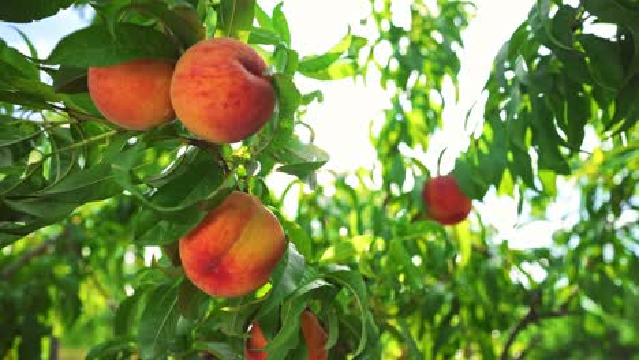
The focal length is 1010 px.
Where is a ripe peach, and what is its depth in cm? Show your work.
Position in the image: (232, 247)
Opposite edges: (195, 284), (269, 212)
Size in the image = sqrt((269 - 195)**2 + (284 - 212)**2) = 103 px
True size ~ 7.4 cm
Distance = focal length * true size / size in the image = 1010 * 7.4 / 103 = 72.6 cm
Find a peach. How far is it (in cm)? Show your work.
Position in the image: (221, 90)
Opposite edges: (195, 44), (249, 135)
Size in the image = sqrt((249 - 195)**2 + (135 - 44)**2) = 106 px
True size ~ 7.1 cm
Distance = focal length * true size / size in the image = 1010 * 7.1 / 106 = 67.7 cm
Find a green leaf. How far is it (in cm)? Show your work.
Position in the image: (111, 47)
Opposite edges: (49, 55), (171, 41)
Size in the image = sqrt((171 - 49)**2 + (55 - 41)**2) = 123 px
True size ~ 8.0 cm
Distance = focal length * true size / size in the image = 1010 * 8.0 / 123 = 65.7 cm
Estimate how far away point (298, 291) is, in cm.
73.2
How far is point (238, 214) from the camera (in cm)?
71.4
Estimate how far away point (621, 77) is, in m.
0.863
